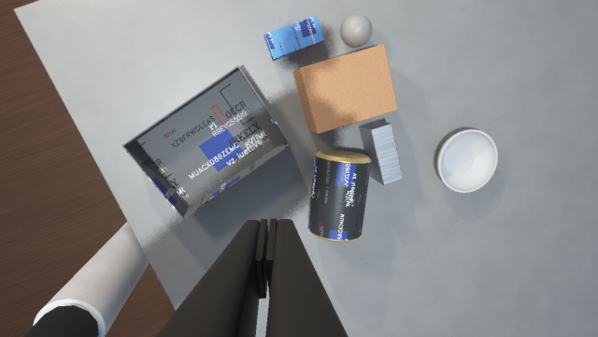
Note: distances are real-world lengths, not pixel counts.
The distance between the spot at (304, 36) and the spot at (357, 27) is 2.6 inches.
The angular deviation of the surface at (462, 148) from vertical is 89 degrees.
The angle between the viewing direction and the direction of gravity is 14 degrees.
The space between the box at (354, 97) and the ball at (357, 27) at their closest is 0.3 inches.
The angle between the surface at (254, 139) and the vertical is 90 degrees.
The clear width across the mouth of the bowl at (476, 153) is 3.4 inches.
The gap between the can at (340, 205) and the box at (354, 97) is 1.1 inches.
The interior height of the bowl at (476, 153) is 0.9 inches.
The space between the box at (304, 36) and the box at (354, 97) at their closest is 0.9 inches.
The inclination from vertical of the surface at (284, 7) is 90 degrees.
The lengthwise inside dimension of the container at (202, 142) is 6.4 inches.
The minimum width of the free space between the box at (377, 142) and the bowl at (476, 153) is 2.6 inches.
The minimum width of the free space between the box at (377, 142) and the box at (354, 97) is 0.6 inches.
